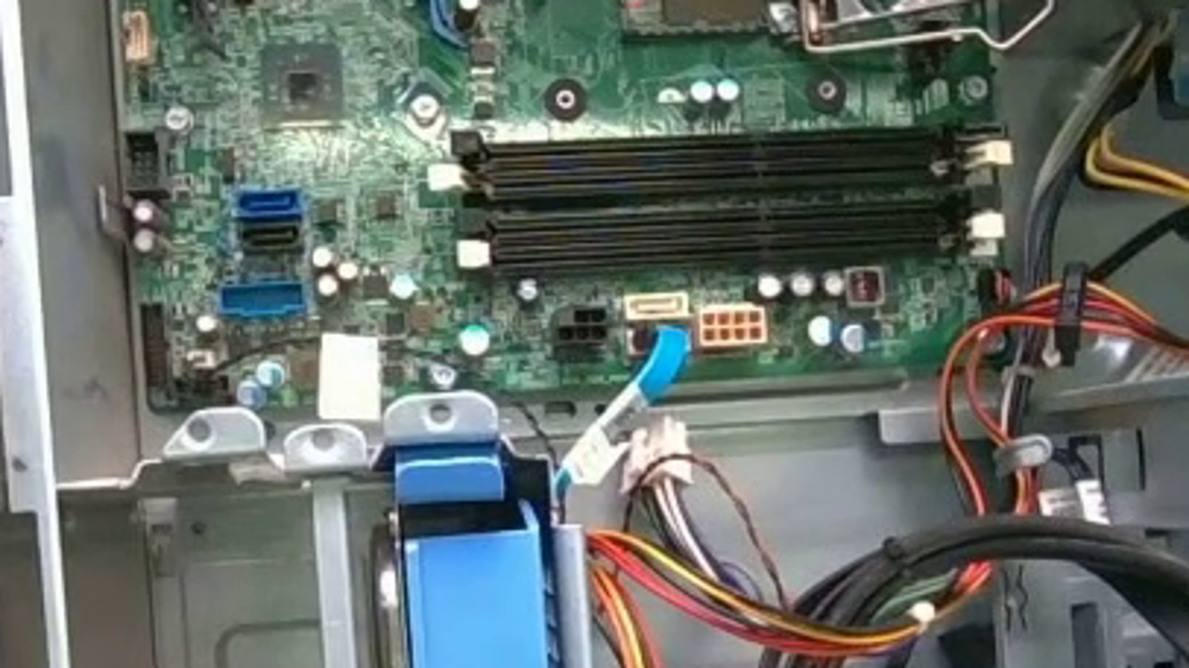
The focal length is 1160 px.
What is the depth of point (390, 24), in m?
0.318
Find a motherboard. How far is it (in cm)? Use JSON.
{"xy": [484, 104], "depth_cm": 31.9}
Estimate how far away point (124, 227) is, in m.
0.310
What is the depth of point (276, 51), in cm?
31.4
